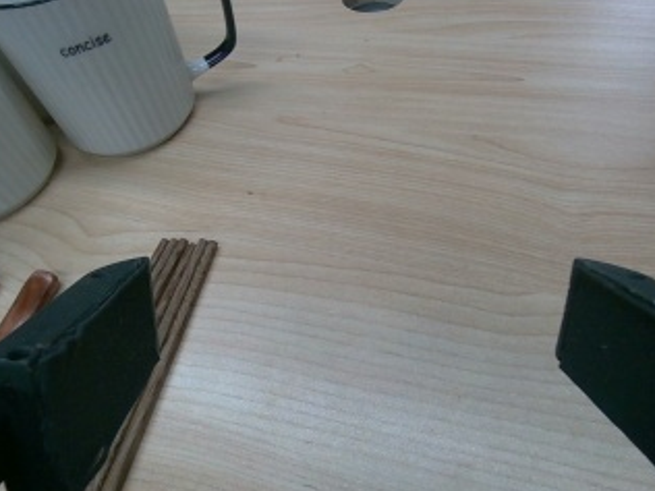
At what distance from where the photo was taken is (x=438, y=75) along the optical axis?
28.9 cm

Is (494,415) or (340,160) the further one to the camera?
(340,160)

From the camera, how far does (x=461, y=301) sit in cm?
19.6

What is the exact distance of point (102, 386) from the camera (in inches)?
2.79

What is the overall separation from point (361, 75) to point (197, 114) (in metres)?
0.110

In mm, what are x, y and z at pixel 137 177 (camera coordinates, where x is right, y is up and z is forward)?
(-111, 40, 260)

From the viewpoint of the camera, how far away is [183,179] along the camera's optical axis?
255 mm

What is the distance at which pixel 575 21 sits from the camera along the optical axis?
1.019 ft

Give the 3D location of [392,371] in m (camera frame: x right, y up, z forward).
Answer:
(0.026, -0.051, 0.180)

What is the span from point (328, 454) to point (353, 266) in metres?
0.082

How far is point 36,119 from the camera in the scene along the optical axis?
0.830 feet

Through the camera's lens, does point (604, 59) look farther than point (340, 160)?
Yes

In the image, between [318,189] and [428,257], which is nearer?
[428,257]

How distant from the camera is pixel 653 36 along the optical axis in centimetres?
29.2

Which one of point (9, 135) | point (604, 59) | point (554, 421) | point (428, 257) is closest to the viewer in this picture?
point (554, 421)

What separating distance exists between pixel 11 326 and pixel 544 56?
33.7 centimetres

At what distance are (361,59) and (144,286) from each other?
0.267 meters

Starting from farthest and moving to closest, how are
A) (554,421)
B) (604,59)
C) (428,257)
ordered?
(604,59) > (428,257) > (554,421)

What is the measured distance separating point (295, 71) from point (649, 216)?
0.732 feet

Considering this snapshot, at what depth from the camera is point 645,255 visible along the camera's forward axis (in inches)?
7.91

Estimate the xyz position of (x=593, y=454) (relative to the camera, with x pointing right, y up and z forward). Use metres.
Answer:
(0.092, -0.073, 0.157)

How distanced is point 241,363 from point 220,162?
125 millimetres

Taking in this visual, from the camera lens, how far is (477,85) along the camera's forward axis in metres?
0.280
